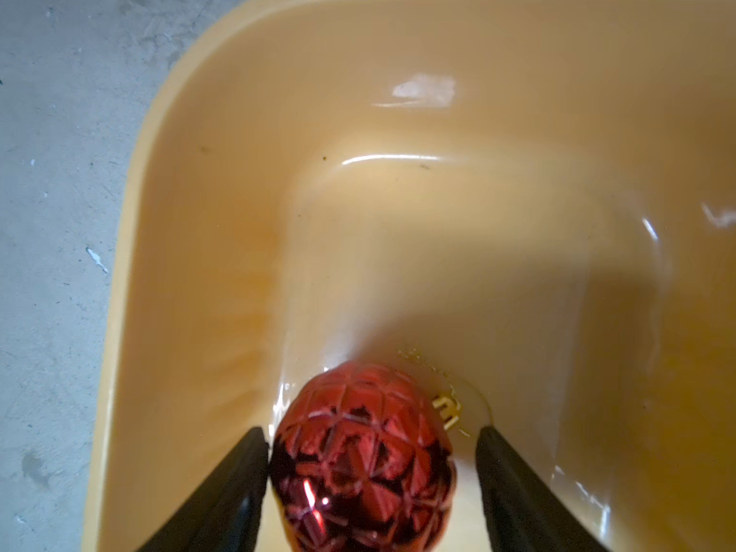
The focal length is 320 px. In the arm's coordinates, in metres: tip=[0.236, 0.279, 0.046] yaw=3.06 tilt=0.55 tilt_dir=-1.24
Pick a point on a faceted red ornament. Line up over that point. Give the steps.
Faceted red ornament: pixel (361, 462)
Going straight down, the gripper lands at: (372, 447)
Gap right in the image ~ 0.001 m
Gap up in the image ~ 0.004 m
Image right, in the arm's axes = (cos(yaw), sin(yaw)) = (cos(3.06), sin(3.06)) = (-0.997, 0.082)
Image up, in the arm's axes = (-sin(yaw), cos(yaw)) = (-0.082, -0.997)
Move = gap right * image right + gap up * image up = 0.001 * (-0.997, 0.082) + 0.004 * (-0.082, -0.997) = (-0.001, -0.004) m
Goal = tip + move = (0.236, 0.279) + (-0.001, -0.004) = (0.235, 0.275) m
Distance to move = sqrt((-0.001)**2 + (-0.004)**2) = 0.004 m
Lined up before moving (within 0.02 m)? 0.004 < 0.02, so yes
